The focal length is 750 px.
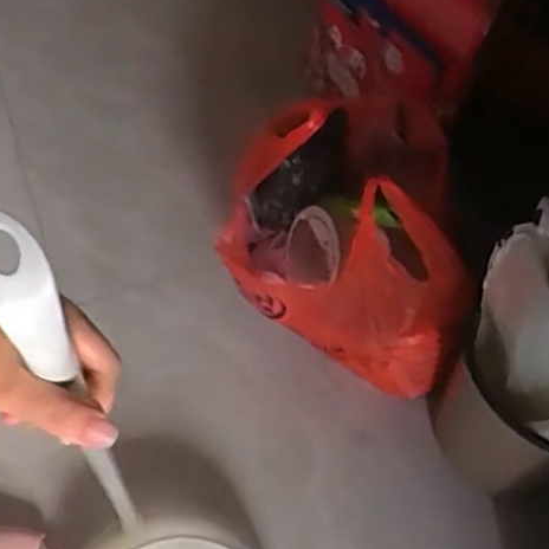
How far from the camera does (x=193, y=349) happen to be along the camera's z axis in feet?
3.79

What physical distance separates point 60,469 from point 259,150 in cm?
52.1

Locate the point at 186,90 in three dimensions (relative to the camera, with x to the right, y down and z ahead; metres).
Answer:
(-0.172, -0.358, 1.486)

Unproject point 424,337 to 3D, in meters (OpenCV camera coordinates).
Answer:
(0.199, 0.084, 0.997)

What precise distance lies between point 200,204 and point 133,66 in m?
0.44

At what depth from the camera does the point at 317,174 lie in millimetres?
1019

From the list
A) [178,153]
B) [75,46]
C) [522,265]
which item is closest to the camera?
[522,265]

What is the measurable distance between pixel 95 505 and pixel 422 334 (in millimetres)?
514

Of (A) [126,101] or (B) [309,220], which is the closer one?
(B) [309,220]

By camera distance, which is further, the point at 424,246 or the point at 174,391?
the point at 174,391

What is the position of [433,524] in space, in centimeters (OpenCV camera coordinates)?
(21.5, 33.7, 100.3)

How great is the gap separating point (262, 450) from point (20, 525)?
0.34m

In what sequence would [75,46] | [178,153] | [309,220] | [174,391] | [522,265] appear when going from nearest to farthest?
1. [522,265]
2. [309,220]
3. [174,391]
4. [178,153]
5. [75,46]

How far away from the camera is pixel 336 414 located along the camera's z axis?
110.1 centimetres

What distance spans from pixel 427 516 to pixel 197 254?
52.2cm

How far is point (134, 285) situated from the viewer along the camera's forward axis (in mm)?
1191

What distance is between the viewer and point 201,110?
4.696ft

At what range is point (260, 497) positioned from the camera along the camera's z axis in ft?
3.46

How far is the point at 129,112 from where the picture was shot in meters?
1.47

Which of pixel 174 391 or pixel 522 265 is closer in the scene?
pixel 522 265

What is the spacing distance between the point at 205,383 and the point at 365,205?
41.9 cm

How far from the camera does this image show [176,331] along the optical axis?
1.17 m

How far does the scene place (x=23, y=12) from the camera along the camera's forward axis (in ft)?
5.45
